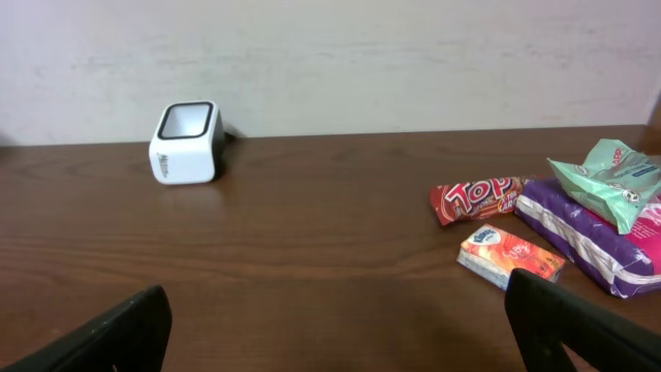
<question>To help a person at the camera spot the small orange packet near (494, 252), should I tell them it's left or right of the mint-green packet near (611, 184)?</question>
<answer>left</answer>
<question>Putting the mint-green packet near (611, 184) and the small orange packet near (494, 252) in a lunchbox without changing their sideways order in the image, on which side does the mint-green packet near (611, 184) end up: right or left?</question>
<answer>right</answer>
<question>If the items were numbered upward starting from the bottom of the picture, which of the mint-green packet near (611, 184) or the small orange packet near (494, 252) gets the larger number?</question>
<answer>the mint-green packet</answer>
